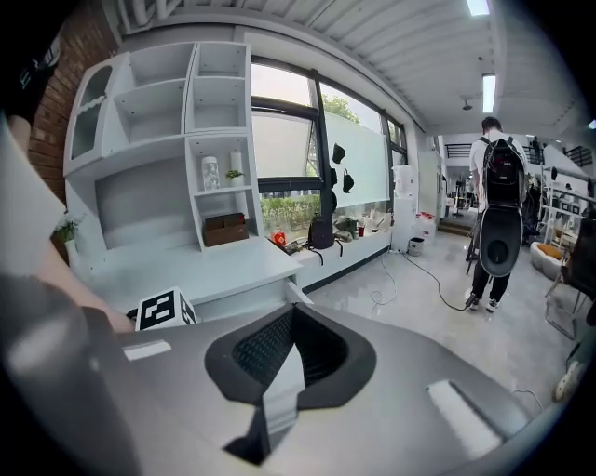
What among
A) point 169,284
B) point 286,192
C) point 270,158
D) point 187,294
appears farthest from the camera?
point 286,192

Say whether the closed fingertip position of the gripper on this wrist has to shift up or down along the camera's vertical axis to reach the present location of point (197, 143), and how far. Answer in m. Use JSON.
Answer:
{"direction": "up", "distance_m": 0.465}

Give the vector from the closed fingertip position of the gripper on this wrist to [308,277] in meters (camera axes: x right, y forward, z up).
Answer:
(0.112, 1.200, -0.344)

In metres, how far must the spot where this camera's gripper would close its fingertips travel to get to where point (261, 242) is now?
0.52

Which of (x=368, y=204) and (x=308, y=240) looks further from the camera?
(x=368, y=204)

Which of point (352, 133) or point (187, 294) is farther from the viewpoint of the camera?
point (352, 133)

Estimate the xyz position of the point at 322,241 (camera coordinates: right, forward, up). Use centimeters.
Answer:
(25.9, 143.4, -5.4)

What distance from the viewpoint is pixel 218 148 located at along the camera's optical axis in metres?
0.59

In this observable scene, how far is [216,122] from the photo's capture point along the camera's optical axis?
62.2cm

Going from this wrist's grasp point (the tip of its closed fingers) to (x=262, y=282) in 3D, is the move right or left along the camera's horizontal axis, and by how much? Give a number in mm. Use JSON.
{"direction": "left", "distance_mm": 78}

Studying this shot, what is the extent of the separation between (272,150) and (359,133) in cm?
147.8

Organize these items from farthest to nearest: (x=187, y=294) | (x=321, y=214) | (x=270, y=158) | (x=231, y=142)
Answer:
(x=321, y=214) → (x=270, y=158) → (x=231, y=142) → (x=187, y=294)

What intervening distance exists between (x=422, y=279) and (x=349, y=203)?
134.3 centimetres

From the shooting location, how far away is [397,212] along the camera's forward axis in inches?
73.23

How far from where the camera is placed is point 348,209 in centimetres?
197.3

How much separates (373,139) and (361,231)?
5.450ft

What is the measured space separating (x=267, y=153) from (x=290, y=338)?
4.784 ft

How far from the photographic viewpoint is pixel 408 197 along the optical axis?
1.70 metres

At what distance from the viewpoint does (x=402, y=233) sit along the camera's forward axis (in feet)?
6.11

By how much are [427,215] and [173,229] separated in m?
3.67

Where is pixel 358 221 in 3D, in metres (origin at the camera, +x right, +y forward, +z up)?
(0.796, 1.759, 0.190)

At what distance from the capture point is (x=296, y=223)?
1600 mm

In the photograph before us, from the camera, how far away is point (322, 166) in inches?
57.36

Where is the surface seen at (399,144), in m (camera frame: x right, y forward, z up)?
(2.331, 2.434, 2.092)

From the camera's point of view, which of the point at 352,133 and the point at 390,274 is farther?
the point at 352,133

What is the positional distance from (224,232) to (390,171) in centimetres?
294.2

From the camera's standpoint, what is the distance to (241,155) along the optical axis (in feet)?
2.23
